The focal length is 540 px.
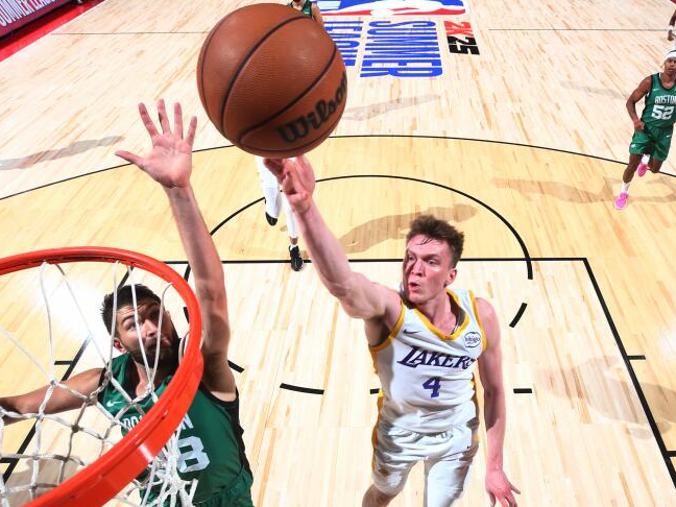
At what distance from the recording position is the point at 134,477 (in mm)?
1400

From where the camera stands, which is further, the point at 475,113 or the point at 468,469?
the point at 475,113

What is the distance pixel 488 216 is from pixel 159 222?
3.14m

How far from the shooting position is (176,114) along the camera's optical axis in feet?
6.00

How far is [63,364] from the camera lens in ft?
12.6

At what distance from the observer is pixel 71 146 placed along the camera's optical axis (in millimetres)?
6712

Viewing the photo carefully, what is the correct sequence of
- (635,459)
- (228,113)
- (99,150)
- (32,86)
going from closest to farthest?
(228,113) → (635,459) → (99,150) → (32,86)

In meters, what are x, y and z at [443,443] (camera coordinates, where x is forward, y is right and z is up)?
(2.22, 0.44, -0.79)

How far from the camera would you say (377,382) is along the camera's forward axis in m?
3.62

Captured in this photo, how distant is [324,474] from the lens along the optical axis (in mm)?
3112

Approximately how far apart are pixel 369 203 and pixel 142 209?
2.25 m

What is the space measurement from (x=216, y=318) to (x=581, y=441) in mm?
2518

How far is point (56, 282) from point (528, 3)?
36.0 feet

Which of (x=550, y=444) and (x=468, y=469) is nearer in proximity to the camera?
(x=468, y=469)

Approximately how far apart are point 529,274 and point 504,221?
2.54 ft

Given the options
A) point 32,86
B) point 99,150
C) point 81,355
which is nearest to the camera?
point 81,355

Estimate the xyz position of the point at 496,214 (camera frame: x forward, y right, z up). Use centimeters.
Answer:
(517, 152, 37)

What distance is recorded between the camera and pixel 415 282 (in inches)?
81.3

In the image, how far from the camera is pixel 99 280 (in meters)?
4.56

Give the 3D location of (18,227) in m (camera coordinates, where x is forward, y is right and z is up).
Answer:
(5.30, -3.03, 0.24)

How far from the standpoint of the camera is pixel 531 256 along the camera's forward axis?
15.3 ft

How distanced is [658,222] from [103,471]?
520 centimetres

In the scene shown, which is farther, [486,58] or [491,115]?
[486,58]
